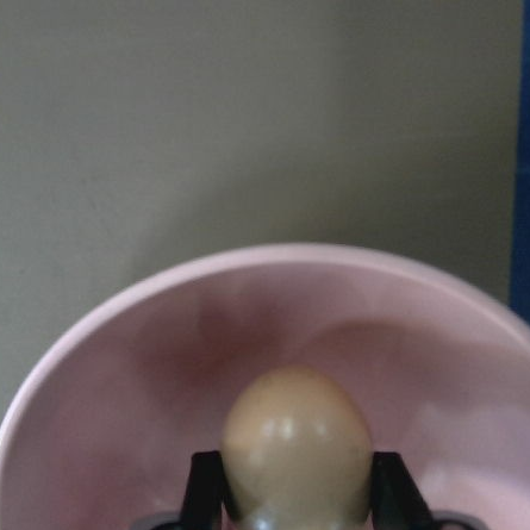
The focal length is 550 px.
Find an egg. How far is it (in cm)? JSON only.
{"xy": [294, 457], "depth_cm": 13.6}
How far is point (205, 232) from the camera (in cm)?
15.5
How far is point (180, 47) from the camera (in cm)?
14.4
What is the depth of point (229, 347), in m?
0.157
